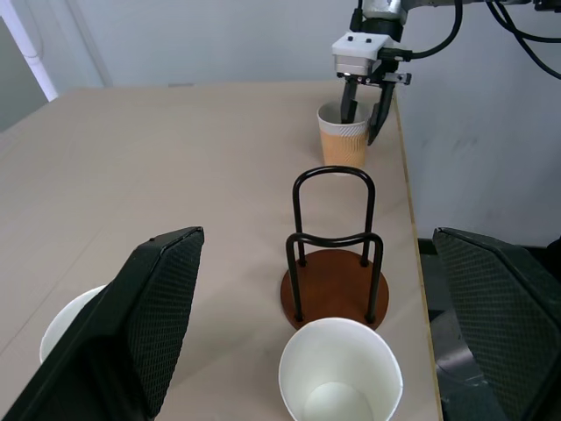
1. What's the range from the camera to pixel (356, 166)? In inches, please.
18.4 in
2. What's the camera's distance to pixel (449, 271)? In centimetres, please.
9.6 cm
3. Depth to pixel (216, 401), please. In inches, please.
10.9 in
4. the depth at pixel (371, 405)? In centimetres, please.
26.0 cm
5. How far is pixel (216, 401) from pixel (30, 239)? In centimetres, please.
34.9 cm
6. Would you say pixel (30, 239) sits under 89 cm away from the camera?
yes
